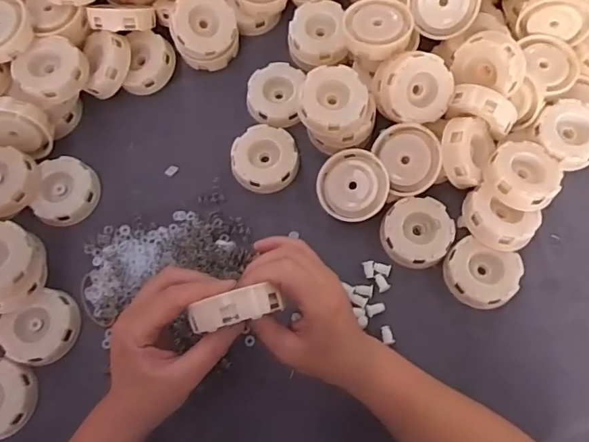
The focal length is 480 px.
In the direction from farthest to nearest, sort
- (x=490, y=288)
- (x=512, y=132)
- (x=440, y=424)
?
1. (x=512, y=132)
2. (x=490, y=288)
3. (x=440, y=424)

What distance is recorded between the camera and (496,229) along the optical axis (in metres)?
0.428

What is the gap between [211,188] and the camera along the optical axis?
0.484 m

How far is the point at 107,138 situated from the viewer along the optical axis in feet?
1.667

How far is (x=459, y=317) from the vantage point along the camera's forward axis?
443mm

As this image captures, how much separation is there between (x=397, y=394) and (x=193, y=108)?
1.135ft

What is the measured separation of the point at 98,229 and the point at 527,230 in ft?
1.308

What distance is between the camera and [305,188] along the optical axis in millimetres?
488

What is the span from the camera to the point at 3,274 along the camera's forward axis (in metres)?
0.407

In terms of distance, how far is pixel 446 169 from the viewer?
447mm

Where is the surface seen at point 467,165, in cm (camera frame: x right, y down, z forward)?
(15.9, -5.1, 44.3)

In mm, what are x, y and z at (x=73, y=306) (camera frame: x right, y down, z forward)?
(-203, 78, 448)

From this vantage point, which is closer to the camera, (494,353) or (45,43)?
(494,353)

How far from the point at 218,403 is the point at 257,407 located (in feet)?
0.111

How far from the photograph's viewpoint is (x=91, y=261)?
46.4 cm

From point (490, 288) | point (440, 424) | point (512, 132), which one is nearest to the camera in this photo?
point (440, 424)

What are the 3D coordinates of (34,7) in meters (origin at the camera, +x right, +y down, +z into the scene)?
(-0.255, -0.209, 0.480)

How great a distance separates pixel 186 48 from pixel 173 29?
2.3 centimetres

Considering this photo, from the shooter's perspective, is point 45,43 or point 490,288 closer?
point 490,288

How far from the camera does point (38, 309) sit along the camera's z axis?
0.442 meters

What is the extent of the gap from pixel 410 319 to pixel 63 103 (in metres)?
0.396

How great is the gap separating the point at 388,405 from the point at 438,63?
0.302 meters
